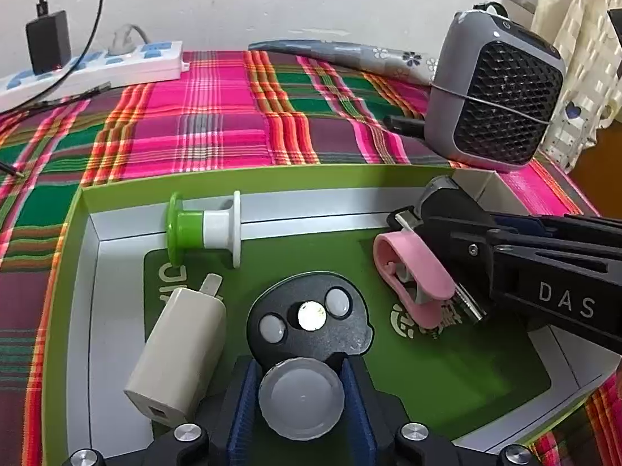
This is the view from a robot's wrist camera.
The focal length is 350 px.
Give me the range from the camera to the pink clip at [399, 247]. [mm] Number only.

150

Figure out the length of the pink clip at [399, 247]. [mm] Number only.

44

